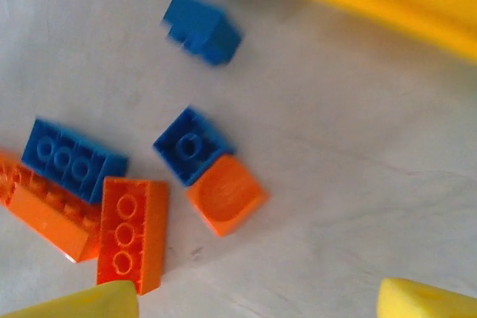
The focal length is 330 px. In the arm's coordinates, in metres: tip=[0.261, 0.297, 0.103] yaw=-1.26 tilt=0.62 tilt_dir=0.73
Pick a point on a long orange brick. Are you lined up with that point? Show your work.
Long orange brick: at (132, 231)
Spot straight below the gripper: (302, 252)
Offset right in the image ≈ -0.094 m
Offset up in the image ≈ 0.011 m
Image right, in the arm's axes = (cos(yaw), sin(yaw)) = (cos(-1.26), sin(-1.26)) = (0.306, -0.952)
Image up, in the arm's axes = (-sin(yaw), cos(yaw)) = (0.952, 0.306)
Move = offset right × image right + offset up × image up = -0.094 × (0.306, -0.952) + 0.011 × (0.952, 0.306) = (-0.018, 0.093) m
Goal = tip + move = (0.261, 0.297) + (-0.018, 0.093) = (0.243, 0.390) m
Length of the move = √((-0.018)² + 0.093²) = 0.095 m
Lined up (within 0.02 m)? 0.095 ≥ 0.02, so no
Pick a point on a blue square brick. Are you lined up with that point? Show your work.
Blue square brick: at (189, 145)
Spot straight below the gripper: (302, 252)
Offset right in the image ≈ -0.059 m
Offset up in the image ≈ 0.059 m
Image right, in the arm's axes = (cos(yaw), sin(yaw)) = (cos(-1.26), sin(-1.26)) = (0.306, -0.952)
Image up, in the arm's axes = (-sin(yaw), cos(yaw)) = (0.952, 0.306)
Move = offset right × image right + offset up × image up = -0.059 × (0.306, -0.952) + 0.059 × (0.952, 0.306) = (0.038, 0.074) m
Goal = tip + move = (0.261, 0.297) + (0.038, 0.074) = (0.299, 0.371) m
Length of the move = √(0.038² + 0.074²) = 0.083 m
Lined up (within 0.02 m)? 0.083 ≥ 0.02, so no
